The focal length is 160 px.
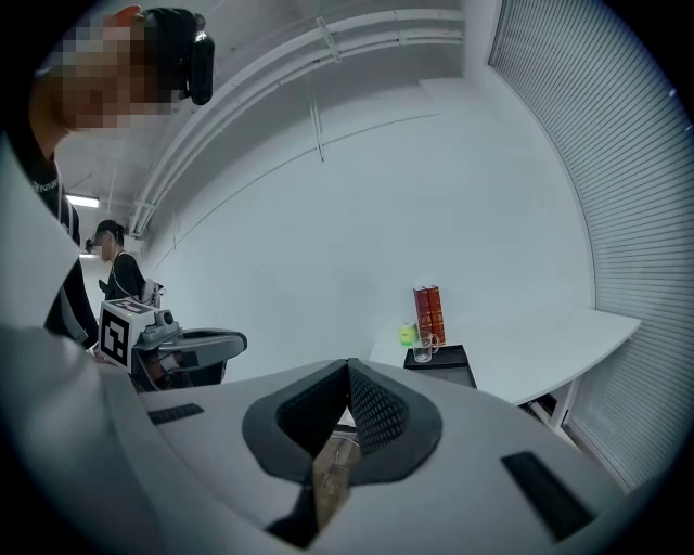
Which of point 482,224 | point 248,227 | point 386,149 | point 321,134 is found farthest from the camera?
point 248,227

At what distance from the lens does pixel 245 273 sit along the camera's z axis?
1220 mm

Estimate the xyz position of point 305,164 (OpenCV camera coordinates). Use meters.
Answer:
(-0.310, -0.837, 1.040)

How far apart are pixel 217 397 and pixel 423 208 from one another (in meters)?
1.016

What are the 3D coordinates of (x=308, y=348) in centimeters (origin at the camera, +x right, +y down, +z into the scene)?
(-26.8, 48.6, 106.0)

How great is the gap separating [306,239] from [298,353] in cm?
80.7

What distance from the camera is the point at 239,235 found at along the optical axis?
1242mm

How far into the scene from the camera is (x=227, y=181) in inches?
51.87

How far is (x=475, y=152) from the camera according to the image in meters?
0.703

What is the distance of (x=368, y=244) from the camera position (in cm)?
92.6

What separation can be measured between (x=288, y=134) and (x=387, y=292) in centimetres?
150.4

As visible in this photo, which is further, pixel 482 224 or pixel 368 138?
pixel 368 138

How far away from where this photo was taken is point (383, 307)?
909 millimetres

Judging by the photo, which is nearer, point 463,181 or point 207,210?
point 463,181

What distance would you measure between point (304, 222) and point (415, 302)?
84.9cm

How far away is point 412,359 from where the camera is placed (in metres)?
0.565

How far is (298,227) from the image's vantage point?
1.058 m

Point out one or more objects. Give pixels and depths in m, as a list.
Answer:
- cup (422, 348): 0.574 m
- tray (445, 359): 0.501 m
